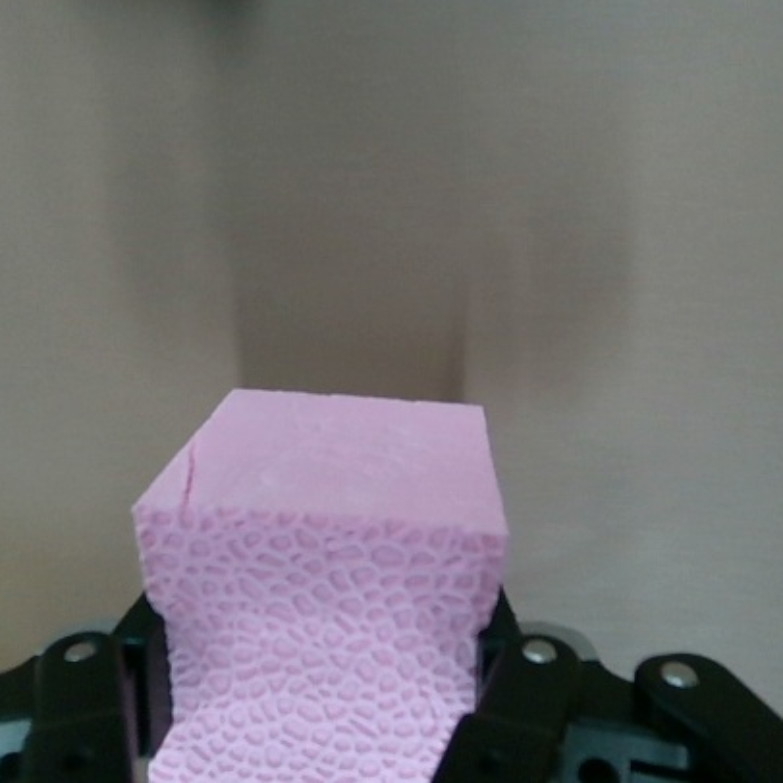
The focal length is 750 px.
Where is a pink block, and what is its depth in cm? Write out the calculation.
Position in the image: (323, 533)
Edges: (147, 586), (498, 586)
Apparent span = 498 - 147 = 351 px
Real span ≈ 5.8 cm
Depth = focal length · real span / apparent span = 750 · 5.8 / 351 = 12.4 cm
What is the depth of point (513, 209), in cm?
20.0
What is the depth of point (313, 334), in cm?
21.6
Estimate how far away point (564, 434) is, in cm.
20.6
